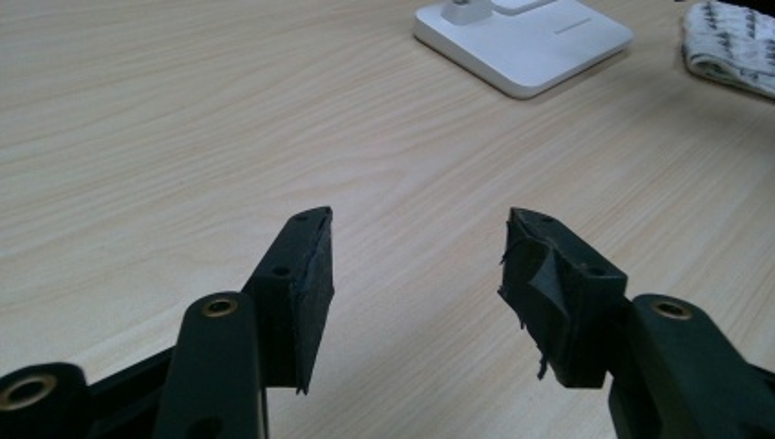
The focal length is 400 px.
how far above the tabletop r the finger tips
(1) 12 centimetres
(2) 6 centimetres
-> 2
